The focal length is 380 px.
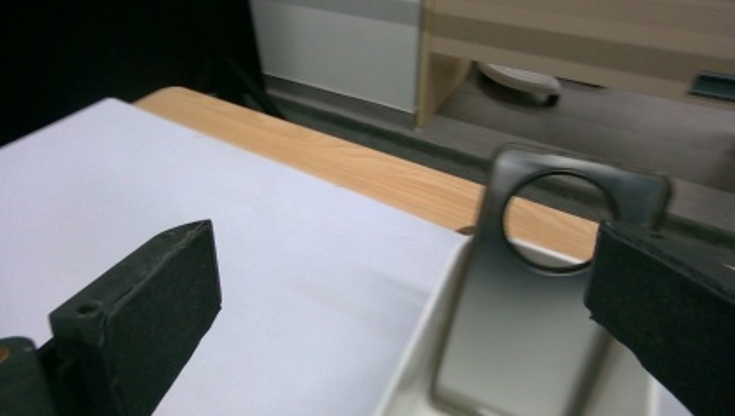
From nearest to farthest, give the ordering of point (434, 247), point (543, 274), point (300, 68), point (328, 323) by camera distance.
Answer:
point (543, 274)
point (328, 323)
point (434, 247)
point (300, 68)

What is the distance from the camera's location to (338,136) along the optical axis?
1550mm

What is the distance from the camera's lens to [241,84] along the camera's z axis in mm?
1514

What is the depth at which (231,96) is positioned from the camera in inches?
60.45

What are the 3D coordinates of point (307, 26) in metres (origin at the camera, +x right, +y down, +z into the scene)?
(-0.236, -0.721, 1.498)

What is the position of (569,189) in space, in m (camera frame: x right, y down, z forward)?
(0.717, -0.063, 1.327)

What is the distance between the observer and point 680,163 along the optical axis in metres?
1.34

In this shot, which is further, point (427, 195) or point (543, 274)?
point (427, 195)

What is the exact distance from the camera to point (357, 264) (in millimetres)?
320

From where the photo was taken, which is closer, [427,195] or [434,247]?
[434,247]

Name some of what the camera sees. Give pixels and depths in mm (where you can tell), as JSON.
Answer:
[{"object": "tray", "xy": [416, 364]}, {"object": "dark flat plate", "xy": [520, 293], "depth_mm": 199}]

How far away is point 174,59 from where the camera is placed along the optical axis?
1.20 meters

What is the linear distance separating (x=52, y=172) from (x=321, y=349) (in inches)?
15.27

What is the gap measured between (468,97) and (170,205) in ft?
5.25

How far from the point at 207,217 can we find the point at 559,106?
5.517 ft

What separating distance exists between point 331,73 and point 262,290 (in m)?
1.44

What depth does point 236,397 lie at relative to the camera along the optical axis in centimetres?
24.4

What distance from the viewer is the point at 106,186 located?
1.329ft
